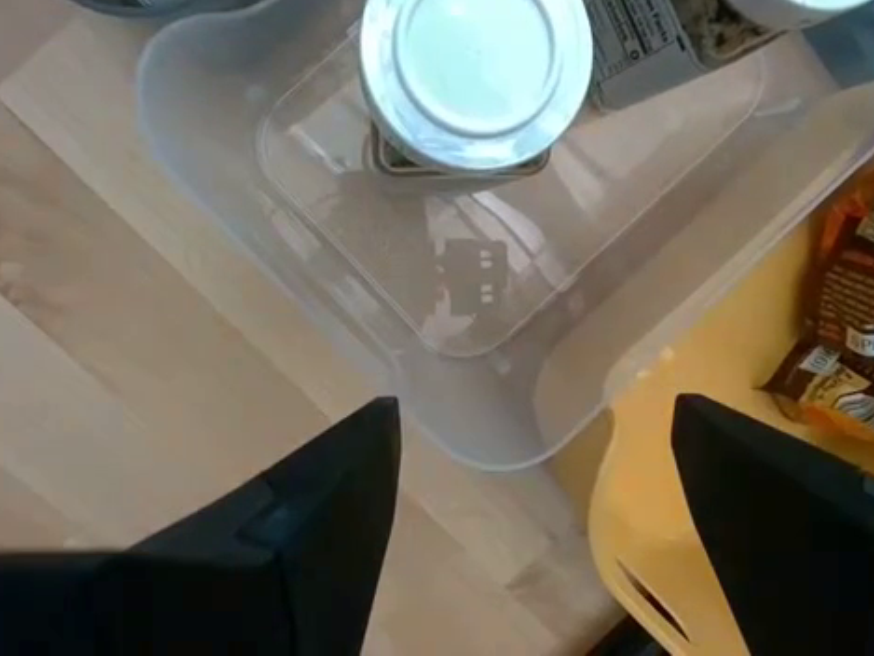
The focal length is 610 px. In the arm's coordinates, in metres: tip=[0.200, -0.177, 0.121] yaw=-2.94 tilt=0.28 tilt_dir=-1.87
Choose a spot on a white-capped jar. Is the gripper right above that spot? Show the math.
White-capped jar: at (476, 69)
Where the gripper would land: (465, 332)
Gap right in the image ≈ -0.010 m
Gap up in the image ≈ 0.065 m
Image right, in the arm's axes = (cos(yaw), sin(yaw)) = (cos(-2.94), sin(-2.94)) = (-0.980, -0.200)
Image up, in the arm's axes = (-sin(yaw), cos(yaw)) = (0.200, -0.980)
Move = gap right * image right + gap up * image up = -0.010 * (-0.980, -0.200) + 0.065 * (0.200, -0.980) = (0.023, -0.062) m
New position = tip + move = (0.200, -0.177) + (0.023, -0.062) = (0.223, -0.239) m
Distance to move = sqrt(0.023^2 + (-0.062)^2) = 0.066 m
Lined up (within 0.02 m)? 0.066 >= 0.02, so no
